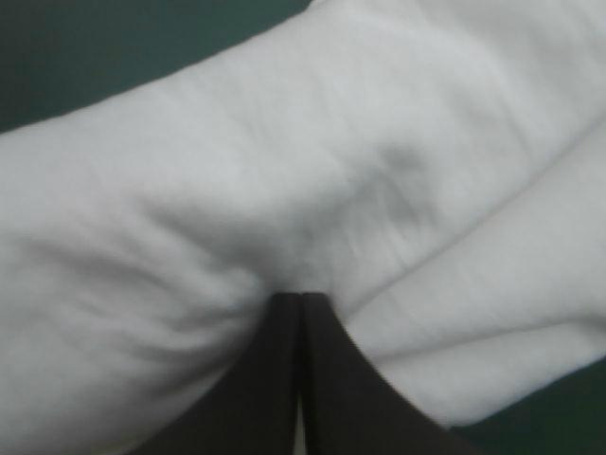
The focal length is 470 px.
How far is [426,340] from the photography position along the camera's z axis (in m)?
0.118

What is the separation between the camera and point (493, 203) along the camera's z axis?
117 millimetres

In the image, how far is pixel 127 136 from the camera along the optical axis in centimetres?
10.5

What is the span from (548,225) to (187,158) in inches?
3.57

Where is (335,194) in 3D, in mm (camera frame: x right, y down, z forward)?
(8, -2, 108)

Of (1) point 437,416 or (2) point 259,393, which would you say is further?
(1) point 437,416

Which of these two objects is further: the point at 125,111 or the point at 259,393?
the point at 125,111

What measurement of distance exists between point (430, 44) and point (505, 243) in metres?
0.053

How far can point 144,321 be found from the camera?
10.6cm

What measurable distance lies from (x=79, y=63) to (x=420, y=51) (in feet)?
0.273

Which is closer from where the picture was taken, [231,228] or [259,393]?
[259,393]

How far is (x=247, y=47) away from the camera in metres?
0.112

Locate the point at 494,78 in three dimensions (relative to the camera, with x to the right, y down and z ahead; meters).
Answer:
(0.048, -0.031, 0.115)

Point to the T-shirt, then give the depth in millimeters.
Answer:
(312, 191), 106 millimeters

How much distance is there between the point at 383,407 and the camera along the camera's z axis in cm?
7.0

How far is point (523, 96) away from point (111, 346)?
4.47 inches

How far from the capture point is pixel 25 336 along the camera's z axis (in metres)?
0.103

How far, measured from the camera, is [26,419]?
0.104m
